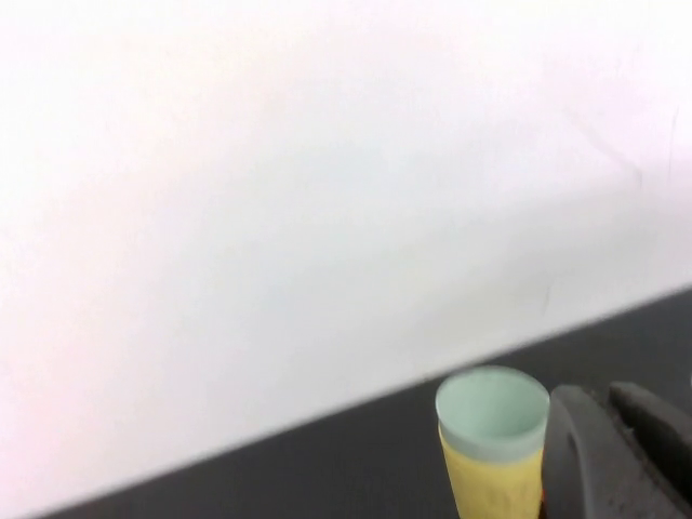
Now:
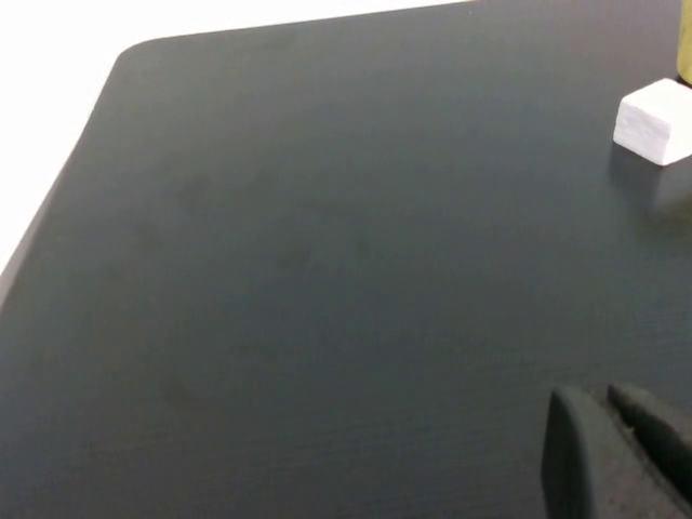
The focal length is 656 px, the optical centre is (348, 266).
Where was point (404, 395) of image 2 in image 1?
out of view
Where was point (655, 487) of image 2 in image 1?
on the gripper
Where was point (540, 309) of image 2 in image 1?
out of view
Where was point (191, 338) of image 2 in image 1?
out of view
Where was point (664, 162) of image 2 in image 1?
out of view
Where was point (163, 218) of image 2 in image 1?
out of view
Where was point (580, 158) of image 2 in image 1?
out of view
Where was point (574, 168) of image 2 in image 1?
out of view
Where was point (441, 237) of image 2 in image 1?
out of view
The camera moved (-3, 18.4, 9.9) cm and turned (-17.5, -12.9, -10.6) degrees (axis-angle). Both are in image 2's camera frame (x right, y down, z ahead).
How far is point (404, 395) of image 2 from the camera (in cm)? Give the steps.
Same point in image 1: out of view, so can't triangulate
Depth by eye ~ 25.0 cm
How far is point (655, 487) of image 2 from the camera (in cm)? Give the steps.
Same point in image 1: it moves with the camera, so can't triangulate
Depth by eye ~ 7.8 cm
